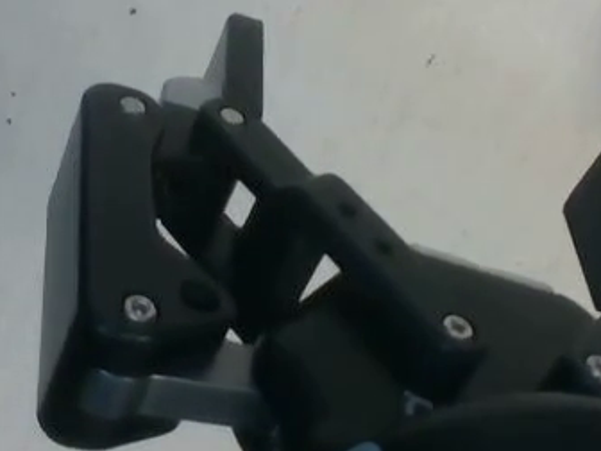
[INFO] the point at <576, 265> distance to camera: 0.506 m
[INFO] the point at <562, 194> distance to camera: 0.477 m
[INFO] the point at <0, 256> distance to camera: 0.463 m
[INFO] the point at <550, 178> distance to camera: 0.472 m
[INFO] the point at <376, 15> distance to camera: 0.412 m
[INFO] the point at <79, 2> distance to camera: 0.395 m
